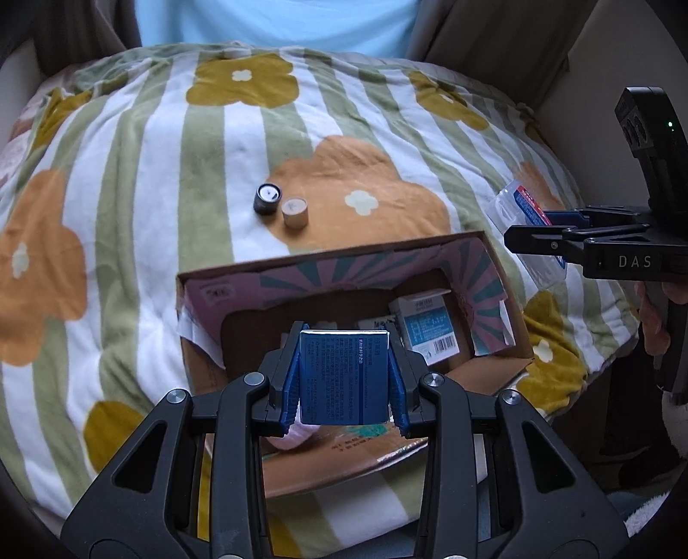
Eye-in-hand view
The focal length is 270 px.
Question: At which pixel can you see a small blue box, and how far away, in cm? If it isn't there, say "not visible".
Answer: (x=343, y=376), 9.8 centimetres

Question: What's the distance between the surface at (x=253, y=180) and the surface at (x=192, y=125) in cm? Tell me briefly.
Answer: Estimated: 18.6 centimetres.

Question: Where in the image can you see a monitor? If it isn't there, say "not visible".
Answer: not visible

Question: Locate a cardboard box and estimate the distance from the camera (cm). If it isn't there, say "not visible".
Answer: (x=202, y=379), 17.4 centimetres

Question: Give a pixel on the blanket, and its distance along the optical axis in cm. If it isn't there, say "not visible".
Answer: (x=129, y=172), 28.4 centimetres

